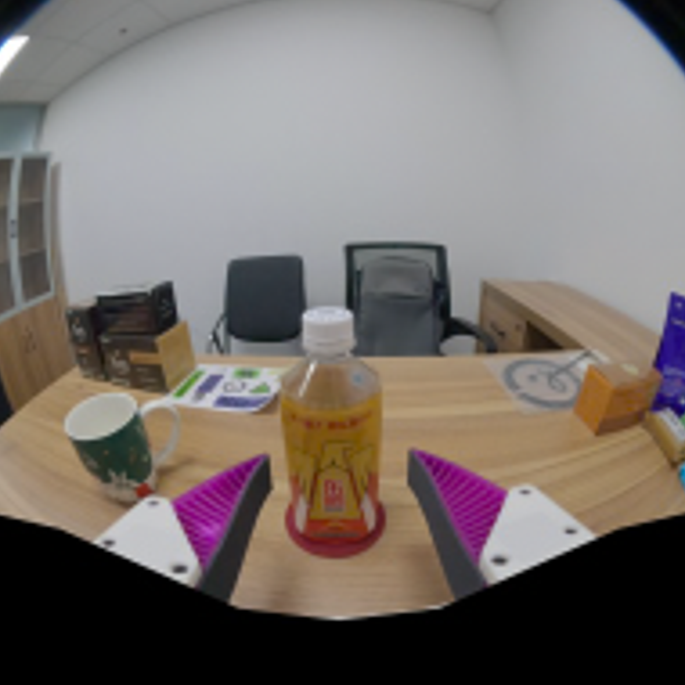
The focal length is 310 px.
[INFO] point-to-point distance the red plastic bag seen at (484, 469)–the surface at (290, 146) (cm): not in the image
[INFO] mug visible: yep
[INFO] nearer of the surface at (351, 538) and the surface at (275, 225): surface at (351, 538)
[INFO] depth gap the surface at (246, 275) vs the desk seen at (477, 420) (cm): 100.4
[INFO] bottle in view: yep
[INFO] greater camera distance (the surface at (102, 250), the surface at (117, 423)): surface at (102, 250)
